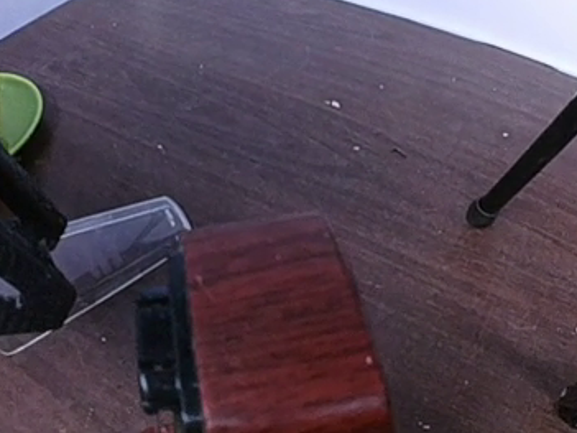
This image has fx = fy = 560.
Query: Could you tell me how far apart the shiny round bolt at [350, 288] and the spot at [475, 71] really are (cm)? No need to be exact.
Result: There isn't a shiny round bolt in this view.
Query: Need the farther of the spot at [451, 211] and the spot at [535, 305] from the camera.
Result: the spot at [451, 211]
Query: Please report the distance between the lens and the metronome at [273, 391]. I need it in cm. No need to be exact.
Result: about 7 cm
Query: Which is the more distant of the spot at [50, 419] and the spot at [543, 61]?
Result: the spot at [543, 61]
